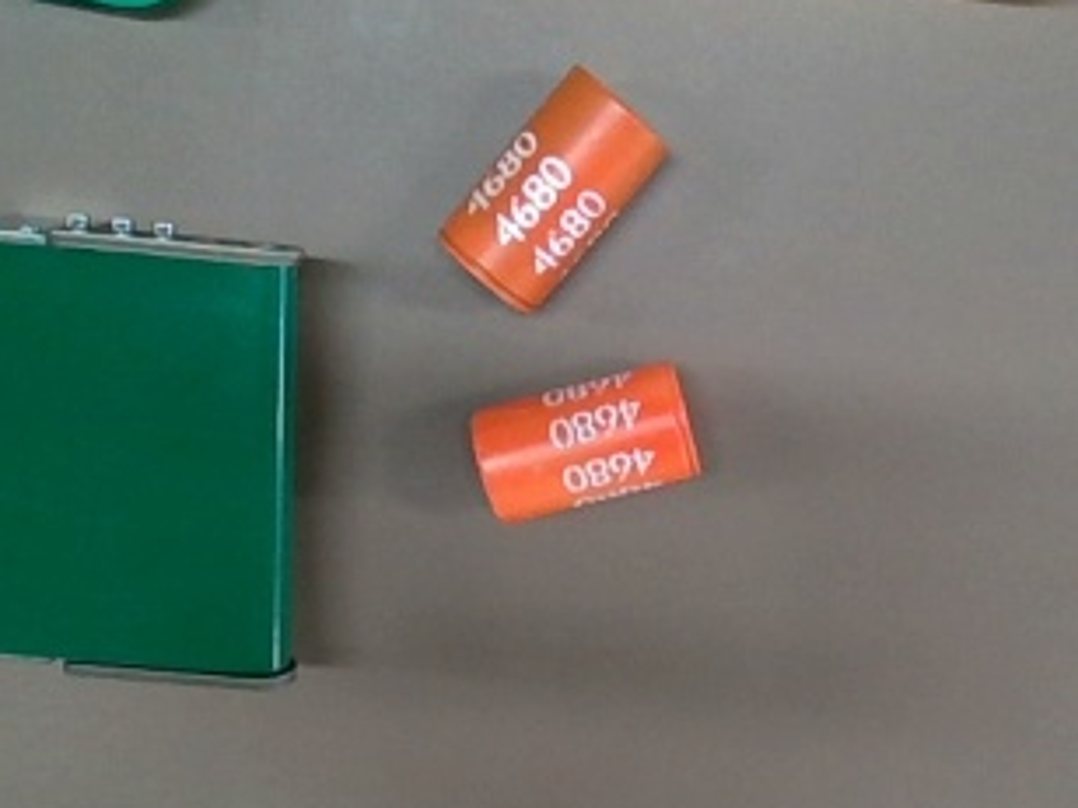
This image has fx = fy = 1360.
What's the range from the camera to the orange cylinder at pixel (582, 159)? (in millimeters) Approximately 477 mm.
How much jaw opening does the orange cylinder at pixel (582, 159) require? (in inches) Looks like 1.7 in.
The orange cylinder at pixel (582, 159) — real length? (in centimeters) About 7.9 cm, I think.
